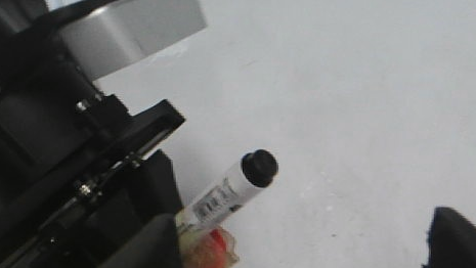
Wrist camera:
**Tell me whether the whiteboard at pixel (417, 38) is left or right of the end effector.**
Right.

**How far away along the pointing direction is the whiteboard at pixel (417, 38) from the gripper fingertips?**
24.4 cm in the pointing direction.

